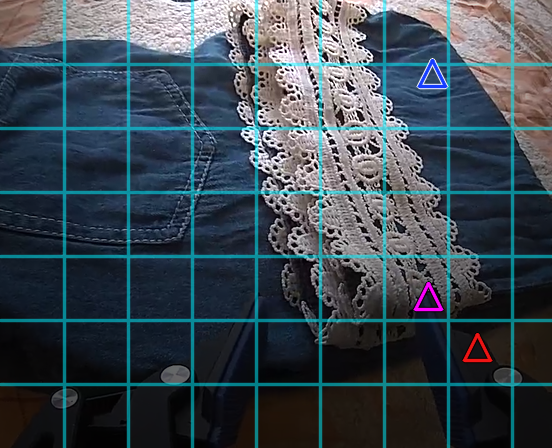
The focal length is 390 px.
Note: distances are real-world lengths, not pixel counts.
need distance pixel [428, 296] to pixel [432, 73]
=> 0.179 m.
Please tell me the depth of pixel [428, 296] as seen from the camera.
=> 0.107 m.
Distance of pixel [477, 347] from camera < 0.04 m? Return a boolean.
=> False
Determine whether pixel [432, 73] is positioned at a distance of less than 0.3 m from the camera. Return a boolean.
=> True
